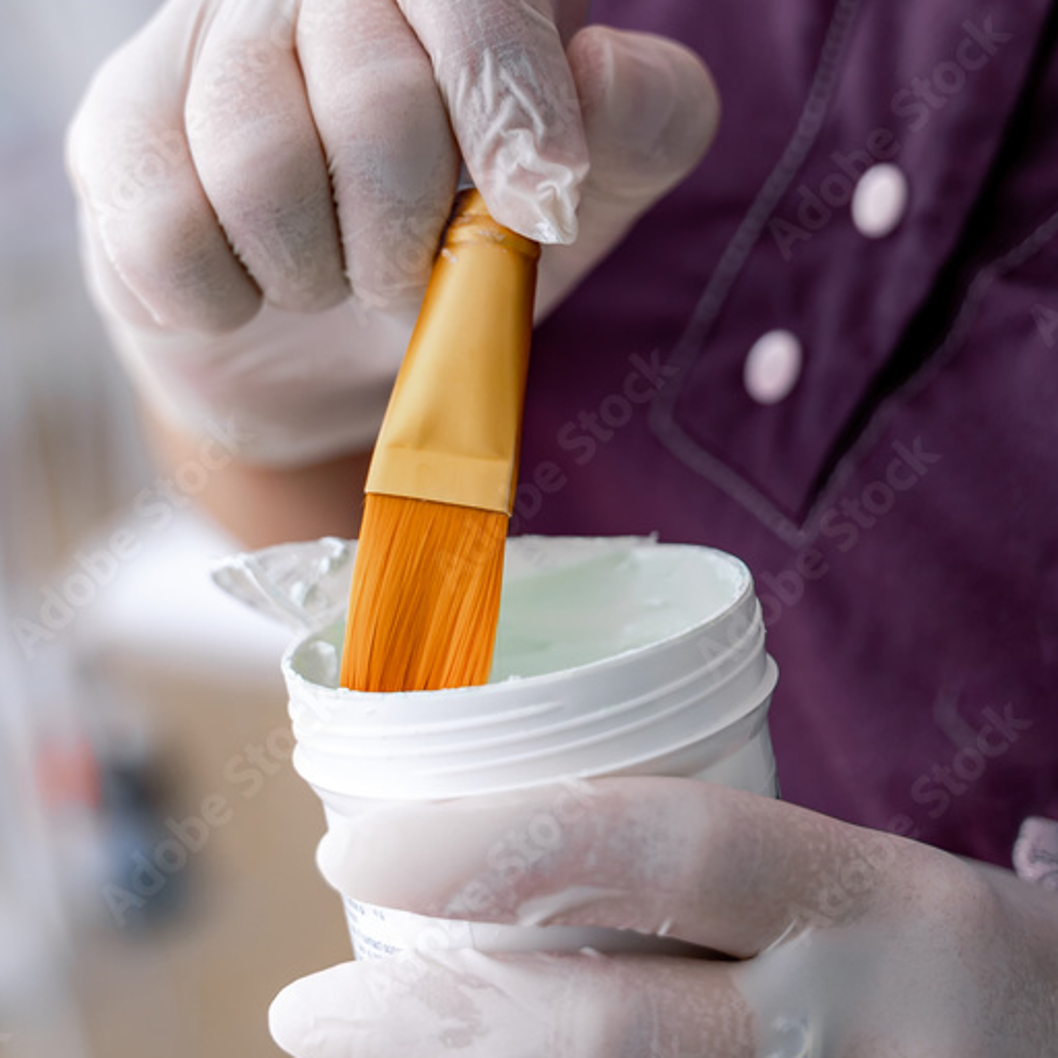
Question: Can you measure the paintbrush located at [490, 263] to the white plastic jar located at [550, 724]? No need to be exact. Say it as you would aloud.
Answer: Three inches.

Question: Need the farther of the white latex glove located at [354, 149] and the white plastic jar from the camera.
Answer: The white latex glove.

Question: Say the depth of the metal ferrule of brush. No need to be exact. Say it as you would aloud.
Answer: Twelve inches.

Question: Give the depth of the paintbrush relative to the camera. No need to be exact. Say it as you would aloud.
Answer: Thirteen inches.

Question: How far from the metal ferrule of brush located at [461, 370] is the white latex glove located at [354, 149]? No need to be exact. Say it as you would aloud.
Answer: Two inches.

